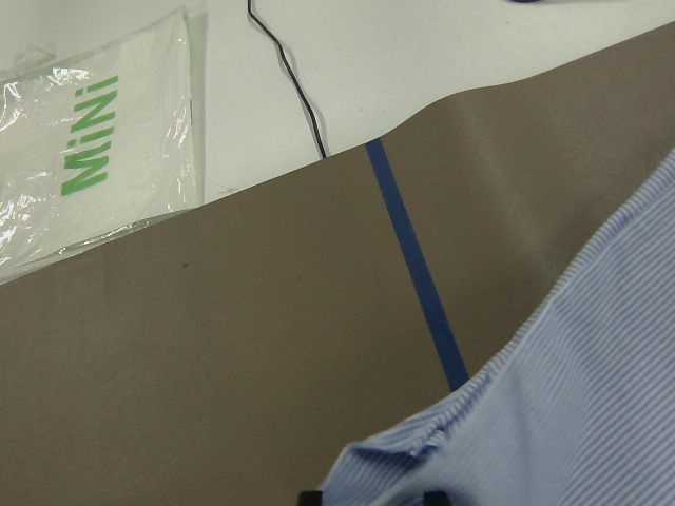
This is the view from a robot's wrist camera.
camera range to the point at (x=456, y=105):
28 centimetres
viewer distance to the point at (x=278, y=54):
51 centimetres
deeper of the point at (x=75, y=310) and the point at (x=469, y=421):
the point at (x=75, y=310)
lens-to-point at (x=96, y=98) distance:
56 centimetres
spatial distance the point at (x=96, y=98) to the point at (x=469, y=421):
56 centimetres
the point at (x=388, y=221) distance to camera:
27 centimetres
